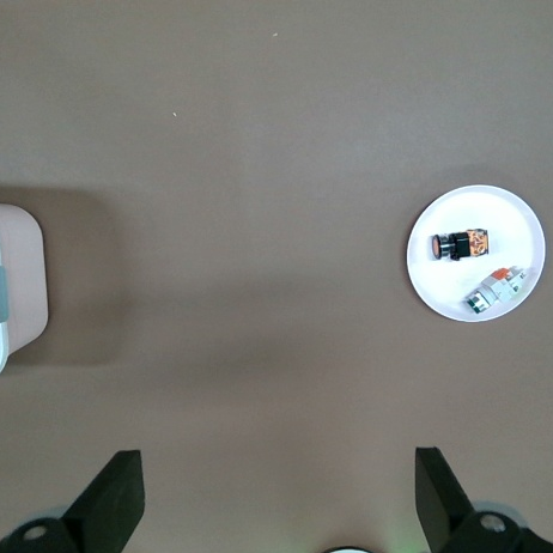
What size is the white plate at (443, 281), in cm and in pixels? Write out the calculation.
Physical size ≈ 18.5 cm
Opposite edges: (426, 303), (525, 204)
Size in the image = √((525 - 426)² + (303 - 204)²) = 140 px
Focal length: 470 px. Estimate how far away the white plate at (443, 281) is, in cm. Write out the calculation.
Depth = focal length · physical size / size in the image = 470 · 18.5 / 140 = 62.1 cm
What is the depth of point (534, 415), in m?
0.68
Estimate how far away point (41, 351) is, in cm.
68.4
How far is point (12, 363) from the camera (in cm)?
68.9
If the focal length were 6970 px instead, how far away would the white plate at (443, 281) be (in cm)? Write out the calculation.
Depth = focal length · physical size / size in the image = 6970 · 18.5 / 140 = 921.0 cm
